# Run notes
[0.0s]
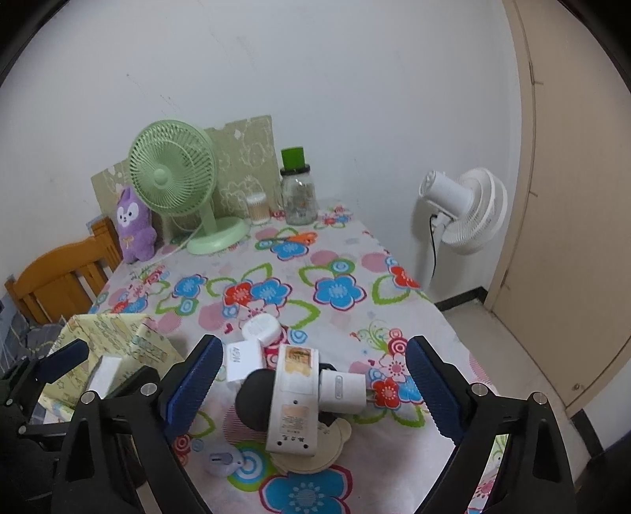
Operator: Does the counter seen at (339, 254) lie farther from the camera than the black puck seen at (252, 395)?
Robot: yes
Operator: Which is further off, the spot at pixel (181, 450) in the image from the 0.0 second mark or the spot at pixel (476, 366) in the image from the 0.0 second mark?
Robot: the spot at pixel (476, 366) in the image from the 0.0 second mark
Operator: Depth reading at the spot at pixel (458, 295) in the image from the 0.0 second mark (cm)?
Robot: 116.9 cm
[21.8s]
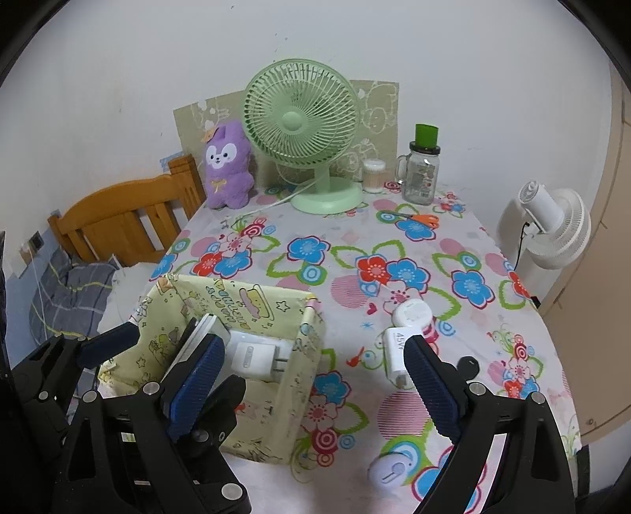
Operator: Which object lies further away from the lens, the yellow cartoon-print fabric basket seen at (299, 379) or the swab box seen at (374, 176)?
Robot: the swab box
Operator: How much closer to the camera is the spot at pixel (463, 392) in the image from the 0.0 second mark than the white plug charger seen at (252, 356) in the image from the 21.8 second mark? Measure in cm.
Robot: 18.6 cm
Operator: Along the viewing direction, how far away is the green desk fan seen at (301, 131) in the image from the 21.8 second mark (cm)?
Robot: 36.1 cm
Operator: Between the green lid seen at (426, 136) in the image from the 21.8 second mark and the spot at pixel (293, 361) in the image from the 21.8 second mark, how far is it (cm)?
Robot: 50.1 cm
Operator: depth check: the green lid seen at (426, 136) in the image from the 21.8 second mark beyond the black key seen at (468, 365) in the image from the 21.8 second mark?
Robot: yes
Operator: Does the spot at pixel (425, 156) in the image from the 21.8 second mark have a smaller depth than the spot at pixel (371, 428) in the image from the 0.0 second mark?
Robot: no
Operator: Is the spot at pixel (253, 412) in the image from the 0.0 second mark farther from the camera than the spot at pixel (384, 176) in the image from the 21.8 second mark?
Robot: no
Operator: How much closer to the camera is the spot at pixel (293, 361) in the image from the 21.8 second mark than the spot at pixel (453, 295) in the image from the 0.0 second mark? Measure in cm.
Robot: 98.1 cm
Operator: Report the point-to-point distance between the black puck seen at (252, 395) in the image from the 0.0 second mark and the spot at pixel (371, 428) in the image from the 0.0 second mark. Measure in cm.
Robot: 12.3 cm
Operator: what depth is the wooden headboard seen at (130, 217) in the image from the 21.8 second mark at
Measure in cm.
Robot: 67.9 cm
